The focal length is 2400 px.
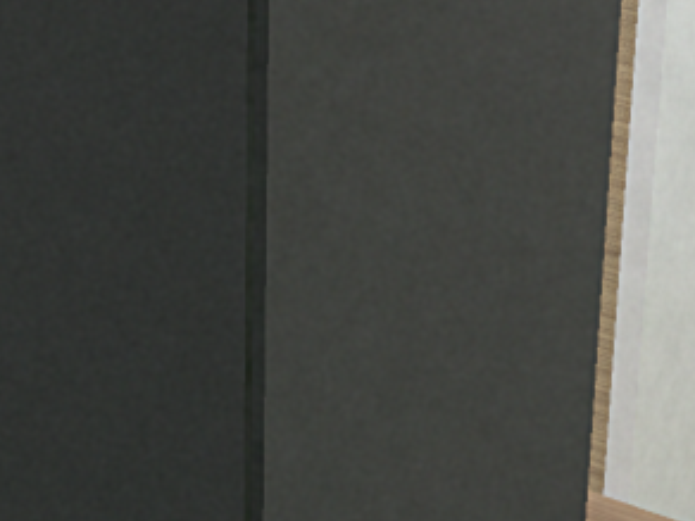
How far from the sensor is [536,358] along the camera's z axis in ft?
2.597

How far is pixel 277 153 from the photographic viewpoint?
572 mm

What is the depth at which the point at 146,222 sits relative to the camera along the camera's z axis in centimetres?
58.3

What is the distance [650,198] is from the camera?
2.598 m
